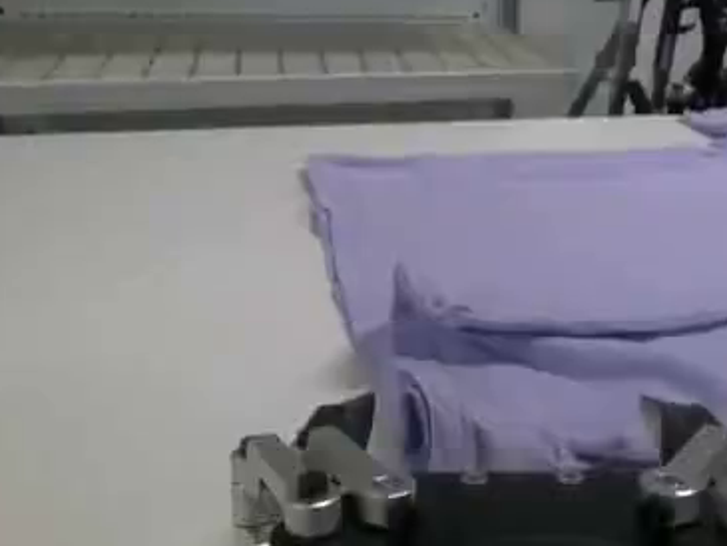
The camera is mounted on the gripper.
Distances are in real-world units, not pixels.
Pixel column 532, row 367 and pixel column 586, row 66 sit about 1.16 m from each other.
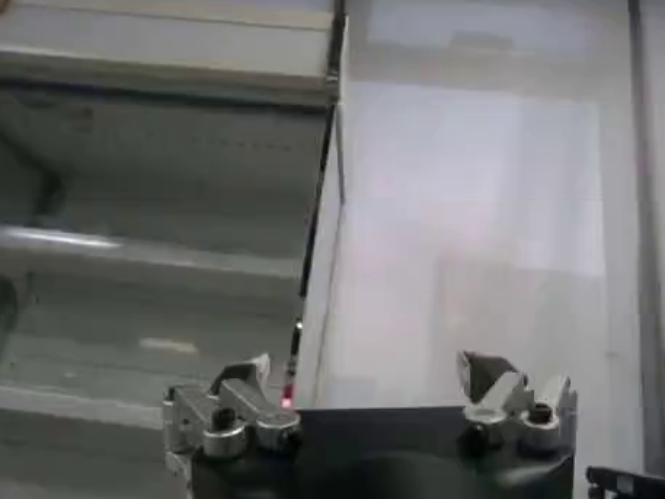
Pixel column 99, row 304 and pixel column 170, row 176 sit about 0.44 m from each other.
